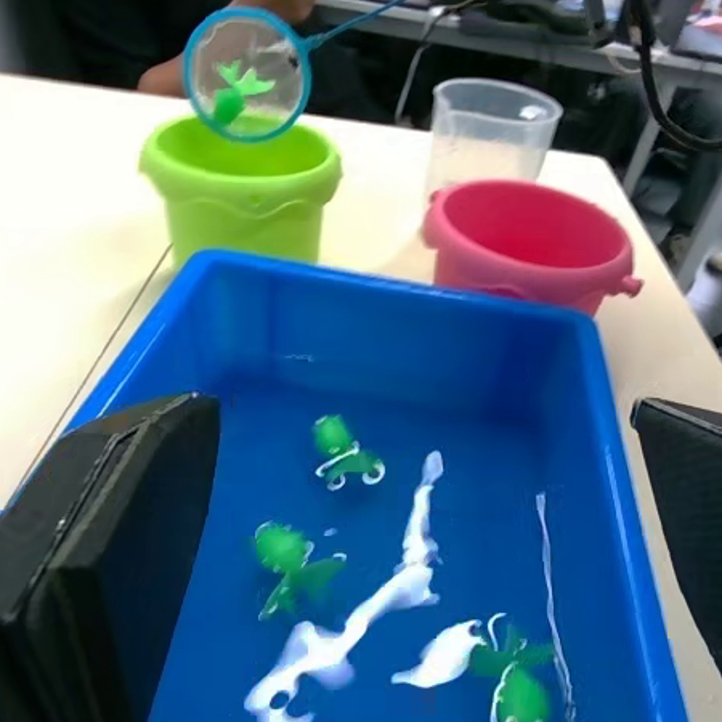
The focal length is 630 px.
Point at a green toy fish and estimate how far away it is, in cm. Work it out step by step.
Location: (284, 551)
Opposite edges: (272, 570), (344, 565)
Span in pixels = √((344 - 272)² + (570 - 565)²) = 72 px
Physical span ≈ 2.7 cm
Depth = focal length · physical span / span in pixels = 630 · 2.7 / 72 = 23.6 cm
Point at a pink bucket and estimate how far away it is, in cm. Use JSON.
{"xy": [501, 220], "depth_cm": 40.2}
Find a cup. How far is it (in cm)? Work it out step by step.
Location: (494, 132)
Opposite edges: (434, 133), (550, 142)
Span in pixels = √((550 - 434)² + (142 - 133)²) = 116 px
Physical span ≈ 8.7 cm
Depth = focal length · physical span / span in pixels = 630 · 8.7 / 116 = 47.2 cm
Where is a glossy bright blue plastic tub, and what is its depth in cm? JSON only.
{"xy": [494, 382], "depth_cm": 30.1}
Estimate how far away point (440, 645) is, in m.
0.219
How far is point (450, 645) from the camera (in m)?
0.219
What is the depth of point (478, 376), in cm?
30.0
